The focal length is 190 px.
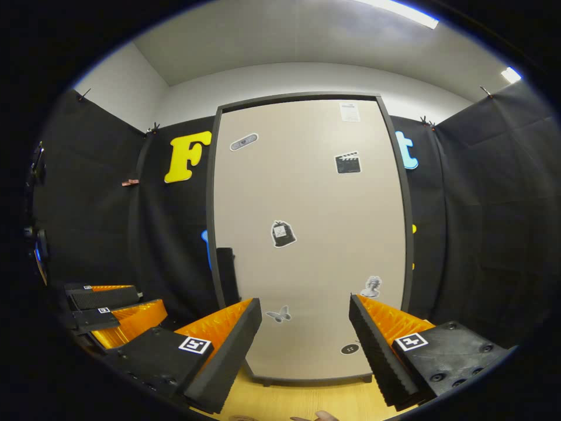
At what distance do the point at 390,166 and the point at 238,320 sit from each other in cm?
33.8

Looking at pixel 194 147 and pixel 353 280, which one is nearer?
pixel 353 280

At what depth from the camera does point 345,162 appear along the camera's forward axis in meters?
0.31

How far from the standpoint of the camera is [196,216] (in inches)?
32.03

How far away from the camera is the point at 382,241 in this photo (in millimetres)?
277

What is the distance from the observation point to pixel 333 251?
0.972 ft

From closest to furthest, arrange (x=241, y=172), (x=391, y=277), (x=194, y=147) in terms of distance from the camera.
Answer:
(x=391, y=277)
(x=241, y=172)
(x=194, y=147)

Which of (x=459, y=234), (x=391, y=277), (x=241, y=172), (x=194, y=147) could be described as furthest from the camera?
(x=194, y=147)

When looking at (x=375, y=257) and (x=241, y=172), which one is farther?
(x=241, y=172)

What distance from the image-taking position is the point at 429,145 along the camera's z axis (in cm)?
66.5

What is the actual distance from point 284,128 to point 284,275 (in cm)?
31.5

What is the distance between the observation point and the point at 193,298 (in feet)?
2.45

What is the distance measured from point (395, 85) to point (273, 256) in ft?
5.72

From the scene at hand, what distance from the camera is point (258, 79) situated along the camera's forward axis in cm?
103.1

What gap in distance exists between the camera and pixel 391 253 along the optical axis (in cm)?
27.0

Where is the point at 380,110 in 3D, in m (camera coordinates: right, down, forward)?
(0.203, -0.244, 0.302)

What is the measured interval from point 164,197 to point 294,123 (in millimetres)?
831

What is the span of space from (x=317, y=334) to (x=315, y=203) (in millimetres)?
290

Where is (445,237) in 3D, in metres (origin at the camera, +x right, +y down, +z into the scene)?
(0.811, 0.150, 0.654)

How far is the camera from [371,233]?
0.28 metres

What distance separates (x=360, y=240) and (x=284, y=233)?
13.1cm

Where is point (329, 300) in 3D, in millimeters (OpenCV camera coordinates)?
(83, 181, 288)

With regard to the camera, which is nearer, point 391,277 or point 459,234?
point 391,277
